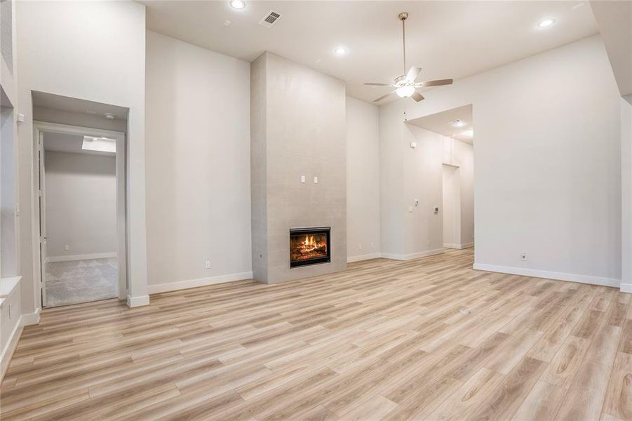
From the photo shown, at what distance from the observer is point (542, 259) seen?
526cm

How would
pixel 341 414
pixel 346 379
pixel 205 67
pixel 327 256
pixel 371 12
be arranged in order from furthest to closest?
pixel 327 256, pixel 205 67, pixel 371 12, pixel 346 379, pixel 341 414

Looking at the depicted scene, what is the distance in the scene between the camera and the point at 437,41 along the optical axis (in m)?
4.91

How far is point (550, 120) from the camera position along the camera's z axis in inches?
203

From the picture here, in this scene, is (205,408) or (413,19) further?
(413,19)

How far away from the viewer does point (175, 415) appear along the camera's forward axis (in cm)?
176

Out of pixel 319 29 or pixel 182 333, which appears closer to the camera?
pixel 182 333

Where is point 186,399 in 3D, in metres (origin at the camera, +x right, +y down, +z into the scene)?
(-0.82, 1.21, 1.91)

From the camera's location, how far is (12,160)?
2.94m

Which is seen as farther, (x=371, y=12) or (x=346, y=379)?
(x=371, y=12)

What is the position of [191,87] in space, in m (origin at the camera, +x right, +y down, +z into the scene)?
(-2.04, -2.02, 4.90)

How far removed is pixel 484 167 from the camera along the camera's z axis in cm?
599

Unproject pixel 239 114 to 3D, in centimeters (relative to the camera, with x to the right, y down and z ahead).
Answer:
(-138, -172, 539)

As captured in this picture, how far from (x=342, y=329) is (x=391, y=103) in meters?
6.30

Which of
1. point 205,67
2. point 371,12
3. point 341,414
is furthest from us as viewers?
point 205,67

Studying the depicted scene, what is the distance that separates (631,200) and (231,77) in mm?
6399

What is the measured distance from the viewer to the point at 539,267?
17.4 feet

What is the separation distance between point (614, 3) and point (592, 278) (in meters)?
4.26

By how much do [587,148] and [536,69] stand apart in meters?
1.64

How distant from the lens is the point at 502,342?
8.89ft

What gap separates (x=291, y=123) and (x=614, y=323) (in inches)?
198

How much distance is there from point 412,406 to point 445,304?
2.21 meters

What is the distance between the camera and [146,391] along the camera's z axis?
200cm
